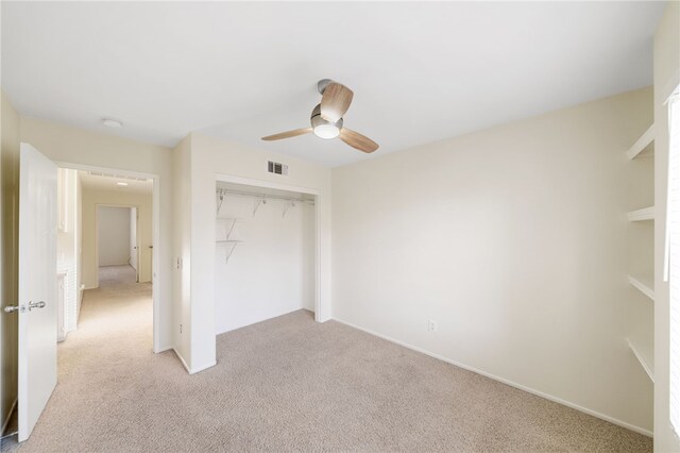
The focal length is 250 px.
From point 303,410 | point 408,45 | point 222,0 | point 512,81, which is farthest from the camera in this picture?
point 303,410

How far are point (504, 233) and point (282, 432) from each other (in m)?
2.48

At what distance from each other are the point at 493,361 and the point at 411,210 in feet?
5.69

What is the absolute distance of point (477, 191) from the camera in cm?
255

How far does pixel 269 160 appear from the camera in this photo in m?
3.22

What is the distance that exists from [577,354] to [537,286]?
561 millimetres

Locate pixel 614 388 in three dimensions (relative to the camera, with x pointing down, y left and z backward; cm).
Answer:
(120, -204, -187)

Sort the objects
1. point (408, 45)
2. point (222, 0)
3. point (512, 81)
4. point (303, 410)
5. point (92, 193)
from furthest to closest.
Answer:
point (92, 193) > point (303, 410) > point (512, 81) > point (408, 45) > point (222, 0)

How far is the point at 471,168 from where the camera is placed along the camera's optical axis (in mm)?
2590

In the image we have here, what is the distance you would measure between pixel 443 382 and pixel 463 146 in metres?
2.35

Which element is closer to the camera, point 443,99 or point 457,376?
point 443,99

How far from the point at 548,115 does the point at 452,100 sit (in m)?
0.93

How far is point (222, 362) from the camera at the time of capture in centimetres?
274

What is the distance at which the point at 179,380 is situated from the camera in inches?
95.1

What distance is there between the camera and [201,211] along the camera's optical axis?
2.61 meters

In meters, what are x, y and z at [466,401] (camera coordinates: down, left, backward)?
(1.48, -1.08, -2.14)

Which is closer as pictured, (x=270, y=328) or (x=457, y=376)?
(x=457, y=376)

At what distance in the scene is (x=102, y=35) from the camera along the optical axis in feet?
4.24

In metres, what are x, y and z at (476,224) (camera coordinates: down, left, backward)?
(-0.02, -1.38, -2.55)

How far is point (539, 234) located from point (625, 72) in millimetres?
1197

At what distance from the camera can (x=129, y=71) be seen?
1.59 meters

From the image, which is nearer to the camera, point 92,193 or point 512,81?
point 512,81

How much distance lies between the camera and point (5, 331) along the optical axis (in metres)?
1.87
